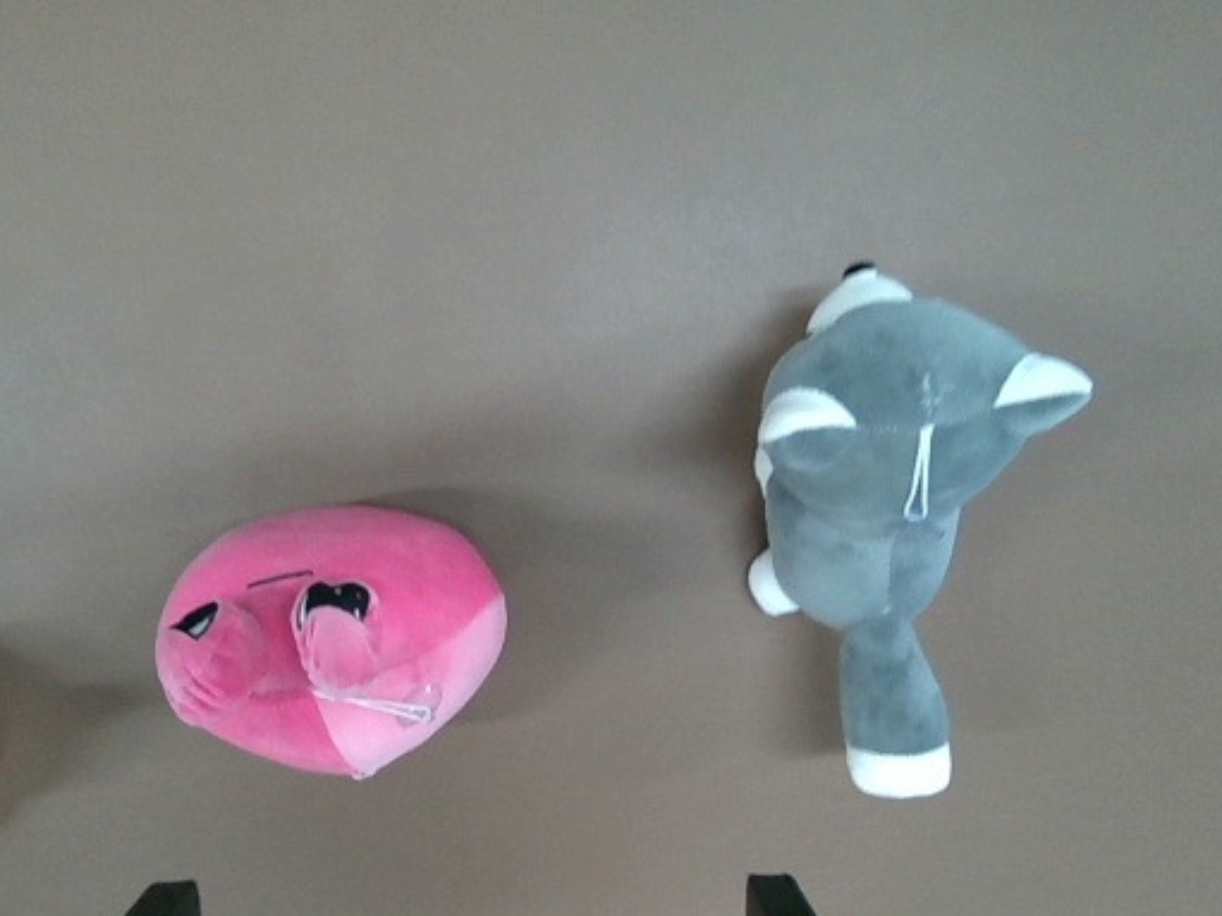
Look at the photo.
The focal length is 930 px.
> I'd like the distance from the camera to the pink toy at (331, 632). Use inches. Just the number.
15.6
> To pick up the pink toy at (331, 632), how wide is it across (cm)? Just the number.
16.8
